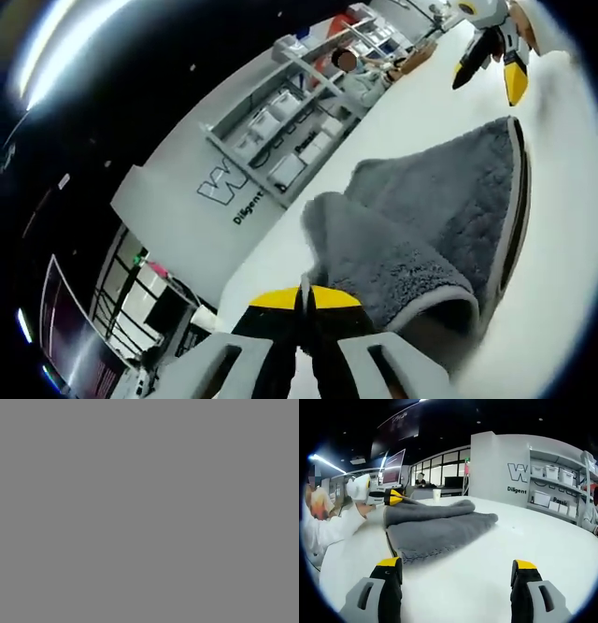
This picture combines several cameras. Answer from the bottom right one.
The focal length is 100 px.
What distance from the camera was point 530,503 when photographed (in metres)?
1.480

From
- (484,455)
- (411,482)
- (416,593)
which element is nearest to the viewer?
(416,593)

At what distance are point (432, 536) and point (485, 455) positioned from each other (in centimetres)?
286.9

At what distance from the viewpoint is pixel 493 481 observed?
7.890 feet

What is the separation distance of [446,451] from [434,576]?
4.910m

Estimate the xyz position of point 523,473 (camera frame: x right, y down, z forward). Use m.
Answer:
(1.722, -1.023, 1.814)

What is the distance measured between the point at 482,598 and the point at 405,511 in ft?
0.947

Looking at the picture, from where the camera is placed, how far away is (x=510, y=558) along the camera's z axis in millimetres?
172

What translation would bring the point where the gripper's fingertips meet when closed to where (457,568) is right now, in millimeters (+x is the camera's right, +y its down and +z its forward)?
(-5, 35, 26)

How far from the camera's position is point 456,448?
3497 millimetres

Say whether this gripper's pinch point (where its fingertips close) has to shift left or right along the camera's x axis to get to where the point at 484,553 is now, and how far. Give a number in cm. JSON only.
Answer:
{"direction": "right", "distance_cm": 5.5}

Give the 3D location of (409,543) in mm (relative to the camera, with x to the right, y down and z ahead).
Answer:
(-86, 55, 172)

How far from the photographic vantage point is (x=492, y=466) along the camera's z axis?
7.567ft

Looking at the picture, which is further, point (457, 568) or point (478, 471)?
point (478, 471)

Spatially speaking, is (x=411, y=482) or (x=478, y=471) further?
(x=411, y=482)

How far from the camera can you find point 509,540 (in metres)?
0.243

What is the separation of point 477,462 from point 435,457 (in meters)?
3.053

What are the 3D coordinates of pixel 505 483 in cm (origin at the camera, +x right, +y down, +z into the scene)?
(134.9, -83.9, 221.3)

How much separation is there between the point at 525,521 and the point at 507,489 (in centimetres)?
222.5

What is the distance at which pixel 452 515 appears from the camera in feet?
1.141

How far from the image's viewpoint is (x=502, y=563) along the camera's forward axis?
158mm

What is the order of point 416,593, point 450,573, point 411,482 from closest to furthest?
point 416,593
point 450,573
point 411,482

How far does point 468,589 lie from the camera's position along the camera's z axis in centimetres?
11.0

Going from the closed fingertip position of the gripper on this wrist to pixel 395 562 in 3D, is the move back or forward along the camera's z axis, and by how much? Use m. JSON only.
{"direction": "back", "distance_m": 0.043}

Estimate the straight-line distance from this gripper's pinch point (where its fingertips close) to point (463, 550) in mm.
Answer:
80

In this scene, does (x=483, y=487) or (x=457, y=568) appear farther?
(x=483, y=487)

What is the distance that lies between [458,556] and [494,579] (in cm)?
8.4
